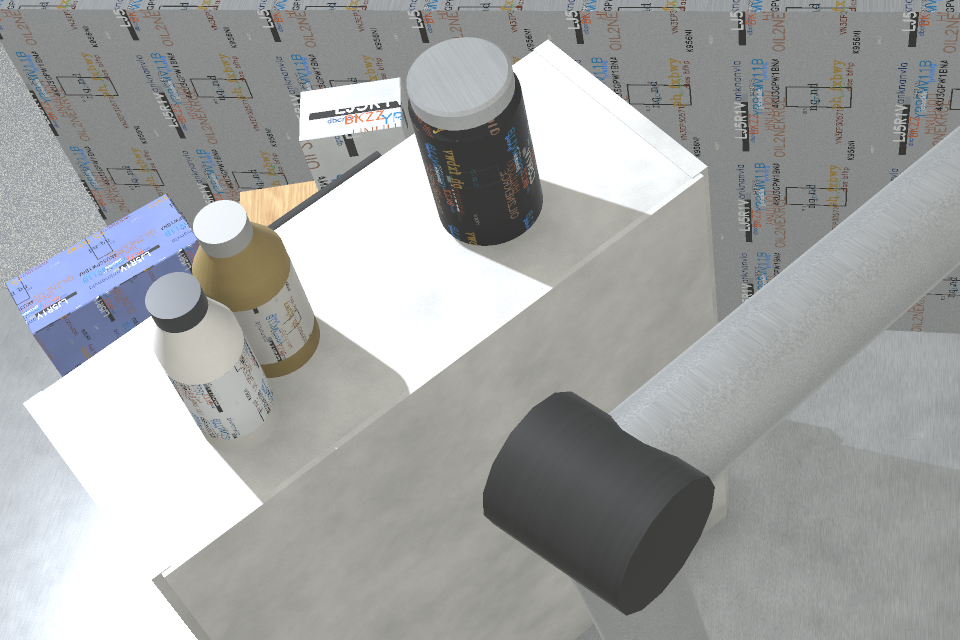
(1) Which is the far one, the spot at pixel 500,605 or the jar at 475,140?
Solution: spot at pixel 500,605
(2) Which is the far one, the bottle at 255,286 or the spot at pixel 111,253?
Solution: spot at pixel 111,253
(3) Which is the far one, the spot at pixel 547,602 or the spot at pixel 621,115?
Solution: spot at pixel 547,602
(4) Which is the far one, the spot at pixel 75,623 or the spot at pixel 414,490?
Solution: spot at pixel 75,623
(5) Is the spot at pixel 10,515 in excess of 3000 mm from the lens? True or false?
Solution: false
